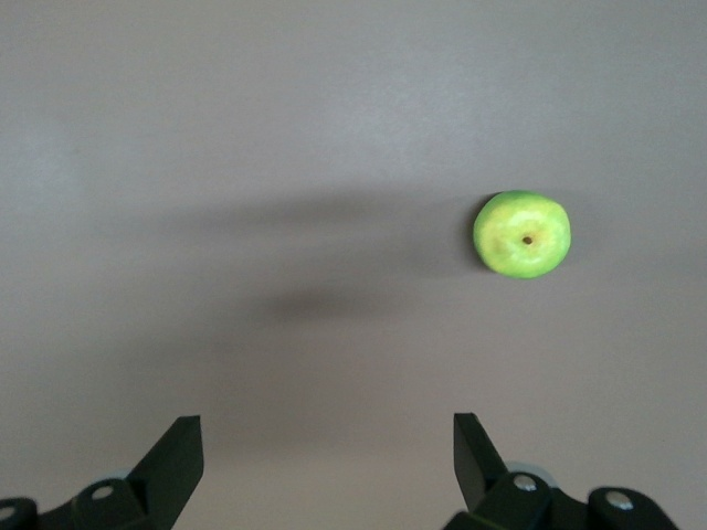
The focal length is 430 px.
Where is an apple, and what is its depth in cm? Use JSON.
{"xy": [521, 226], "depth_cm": 36.3}
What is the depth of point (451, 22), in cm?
38.4
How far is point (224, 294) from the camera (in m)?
0.45
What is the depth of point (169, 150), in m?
0.42
